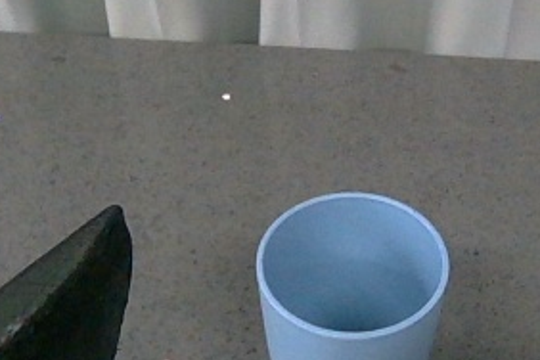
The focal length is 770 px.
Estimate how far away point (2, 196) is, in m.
0.495
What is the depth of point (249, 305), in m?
0.427
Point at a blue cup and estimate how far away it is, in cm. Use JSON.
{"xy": [353, 267], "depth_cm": 36.9}
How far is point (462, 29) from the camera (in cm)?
65.0
